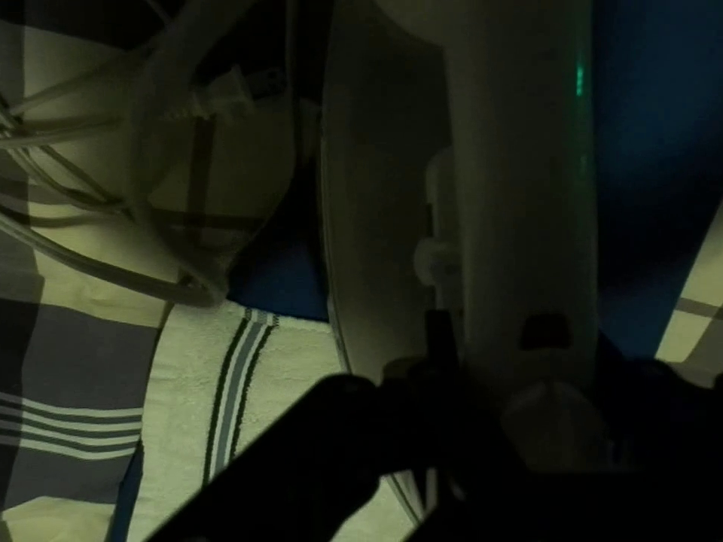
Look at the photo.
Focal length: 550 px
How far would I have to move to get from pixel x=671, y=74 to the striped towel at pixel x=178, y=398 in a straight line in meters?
0.314
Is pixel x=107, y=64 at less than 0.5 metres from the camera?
Yes.
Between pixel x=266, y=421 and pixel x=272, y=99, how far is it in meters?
0.184
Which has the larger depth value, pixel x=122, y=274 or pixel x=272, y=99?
pixel x=122, y=274
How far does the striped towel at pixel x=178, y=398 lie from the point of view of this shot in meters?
0.324
